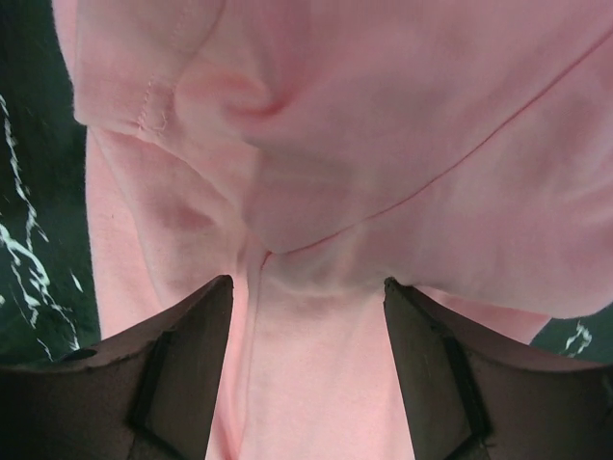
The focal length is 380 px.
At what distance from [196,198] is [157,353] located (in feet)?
0.260

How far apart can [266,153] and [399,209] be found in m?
0.050

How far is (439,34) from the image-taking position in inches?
4.10

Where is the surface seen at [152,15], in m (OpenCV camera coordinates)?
(-0.045, -0.063, 0.111)

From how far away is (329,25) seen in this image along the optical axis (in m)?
0.108

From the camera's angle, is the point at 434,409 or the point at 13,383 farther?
the point at 434,409

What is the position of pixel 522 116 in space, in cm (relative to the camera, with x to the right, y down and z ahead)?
(6.5, -3.4, 11.2)

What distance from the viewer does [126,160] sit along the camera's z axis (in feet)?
0.459

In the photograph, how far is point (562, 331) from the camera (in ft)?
0.479

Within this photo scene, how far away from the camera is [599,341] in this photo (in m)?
0.147

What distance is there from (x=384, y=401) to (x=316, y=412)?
3.6 centimetres

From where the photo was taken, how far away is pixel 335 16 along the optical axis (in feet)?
0.350

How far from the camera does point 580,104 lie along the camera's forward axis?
4.15 inches

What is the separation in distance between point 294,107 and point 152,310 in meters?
0.115

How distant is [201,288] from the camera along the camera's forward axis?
12.8 cm

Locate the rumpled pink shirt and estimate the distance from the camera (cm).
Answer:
(335,144), 12.4 cm

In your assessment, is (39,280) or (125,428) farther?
(39,280)

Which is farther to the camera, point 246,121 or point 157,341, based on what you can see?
point 246,121
